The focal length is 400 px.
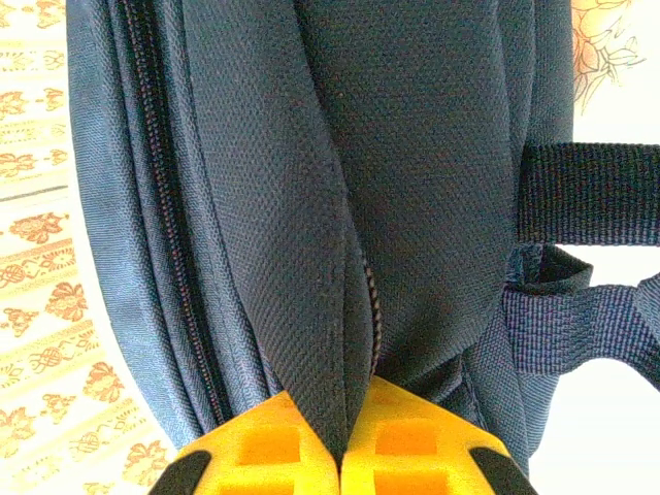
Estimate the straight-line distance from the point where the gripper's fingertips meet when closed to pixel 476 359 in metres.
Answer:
0.04

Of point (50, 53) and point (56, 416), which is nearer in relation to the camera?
point (50, 53)

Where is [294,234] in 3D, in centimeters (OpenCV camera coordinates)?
(-0.7, -0.2, 6.9)

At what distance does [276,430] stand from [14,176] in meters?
0.73

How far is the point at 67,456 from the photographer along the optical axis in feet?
1.89

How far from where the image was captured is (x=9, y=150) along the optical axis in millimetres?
547

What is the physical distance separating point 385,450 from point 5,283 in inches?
29.05

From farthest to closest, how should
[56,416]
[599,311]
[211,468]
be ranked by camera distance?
[56,416]
[599,311]
[211,468]

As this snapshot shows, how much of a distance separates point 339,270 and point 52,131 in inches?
25.24

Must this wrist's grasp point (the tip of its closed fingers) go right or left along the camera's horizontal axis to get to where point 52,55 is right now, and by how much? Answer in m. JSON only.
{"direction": "left", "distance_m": 0.309}

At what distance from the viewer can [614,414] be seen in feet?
0.69

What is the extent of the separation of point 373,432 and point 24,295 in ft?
2.38

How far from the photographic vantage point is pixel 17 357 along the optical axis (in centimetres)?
58.4

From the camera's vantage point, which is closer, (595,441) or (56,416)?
(595,441)

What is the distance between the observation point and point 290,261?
70mm

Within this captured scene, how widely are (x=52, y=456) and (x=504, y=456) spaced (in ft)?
2.34

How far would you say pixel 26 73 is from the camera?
1.456 ft

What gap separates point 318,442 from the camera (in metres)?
0.06

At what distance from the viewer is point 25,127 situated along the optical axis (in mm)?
519

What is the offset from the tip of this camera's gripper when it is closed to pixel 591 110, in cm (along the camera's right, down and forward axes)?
(11.0, -9.4, 7.8)

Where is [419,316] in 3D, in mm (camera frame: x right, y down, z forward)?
(19, 15, 89)

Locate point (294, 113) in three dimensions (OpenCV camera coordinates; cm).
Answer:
(-0.6, -2.2, 6.8)

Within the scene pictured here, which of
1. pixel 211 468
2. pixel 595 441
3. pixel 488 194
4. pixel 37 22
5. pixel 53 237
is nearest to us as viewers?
pixel 211 468

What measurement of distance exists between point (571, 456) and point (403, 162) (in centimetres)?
24.8

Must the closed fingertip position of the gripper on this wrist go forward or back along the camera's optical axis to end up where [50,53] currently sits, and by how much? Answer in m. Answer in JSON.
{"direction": "forward", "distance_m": 0.338}

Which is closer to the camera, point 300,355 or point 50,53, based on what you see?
point 300,355

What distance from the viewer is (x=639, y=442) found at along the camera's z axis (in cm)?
20.5
